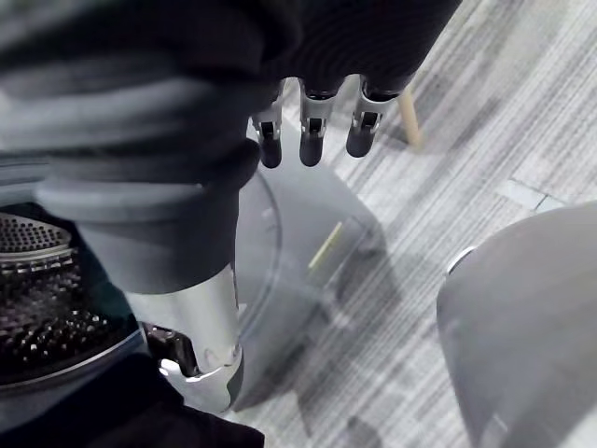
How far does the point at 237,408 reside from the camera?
1.914 feet

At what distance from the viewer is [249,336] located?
426mm

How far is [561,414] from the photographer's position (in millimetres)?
123

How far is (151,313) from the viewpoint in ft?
0.240

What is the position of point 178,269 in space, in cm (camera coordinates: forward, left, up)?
(6.6, 2.6, -0.8)

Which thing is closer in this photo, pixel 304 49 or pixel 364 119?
pixel 304 49

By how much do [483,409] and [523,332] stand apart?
50 millimetres

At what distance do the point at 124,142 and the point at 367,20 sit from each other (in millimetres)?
46

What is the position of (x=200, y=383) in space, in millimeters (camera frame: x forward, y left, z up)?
(119, 39, -63)

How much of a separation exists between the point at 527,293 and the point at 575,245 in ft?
0.129

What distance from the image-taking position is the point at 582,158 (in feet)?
1.407

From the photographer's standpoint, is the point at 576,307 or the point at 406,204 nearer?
the point at 576,307

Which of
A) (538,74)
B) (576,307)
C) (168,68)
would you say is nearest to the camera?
(168,68)

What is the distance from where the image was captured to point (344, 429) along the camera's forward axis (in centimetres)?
50.9

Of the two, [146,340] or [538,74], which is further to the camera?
[538,74]

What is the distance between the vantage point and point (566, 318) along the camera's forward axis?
135 mm

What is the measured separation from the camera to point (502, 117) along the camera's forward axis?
497 mm

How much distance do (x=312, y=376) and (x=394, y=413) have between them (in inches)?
6.23

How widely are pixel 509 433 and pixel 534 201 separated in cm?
44.2

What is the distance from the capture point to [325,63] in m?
0.062

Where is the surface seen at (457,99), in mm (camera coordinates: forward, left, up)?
(540, -319, 259)

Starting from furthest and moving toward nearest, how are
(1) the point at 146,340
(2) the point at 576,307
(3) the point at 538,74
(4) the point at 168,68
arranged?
(3) the point at 538,74
(2) the point at 576,307
(1) the point at 146,340
(4) the point at 168,68

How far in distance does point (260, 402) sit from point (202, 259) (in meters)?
0.649
